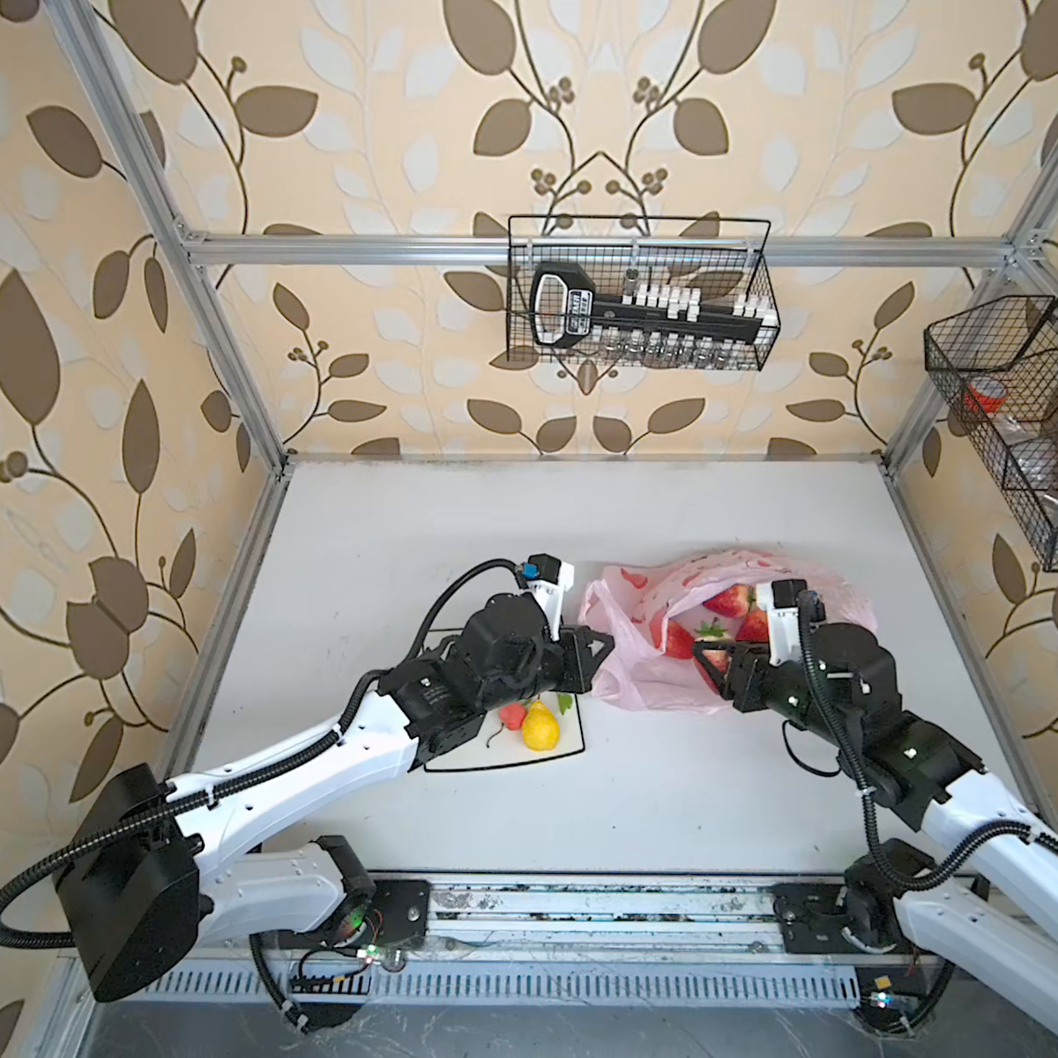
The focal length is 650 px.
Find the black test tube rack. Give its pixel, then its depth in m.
(647, 322), 0.866 m
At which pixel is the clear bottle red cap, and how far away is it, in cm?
(1054, 473), 81.3 cm
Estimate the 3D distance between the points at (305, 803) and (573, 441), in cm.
87.7
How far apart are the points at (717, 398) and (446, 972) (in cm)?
94.6
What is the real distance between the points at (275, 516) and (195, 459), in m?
0.194
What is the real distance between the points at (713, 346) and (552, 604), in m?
0.440
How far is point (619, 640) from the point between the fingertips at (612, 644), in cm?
1.3
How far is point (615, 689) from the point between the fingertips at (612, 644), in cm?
5.1
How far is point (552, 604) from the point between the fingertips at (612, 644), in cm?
11.0
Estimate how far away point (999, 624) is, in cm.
98.3
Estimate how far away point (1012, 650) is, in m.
0.969
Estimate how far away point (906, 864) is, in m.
0.658
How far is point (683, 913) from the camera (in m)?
0.760
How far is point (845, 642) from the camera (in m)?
0.600
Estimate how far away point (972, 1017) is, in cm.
69.0
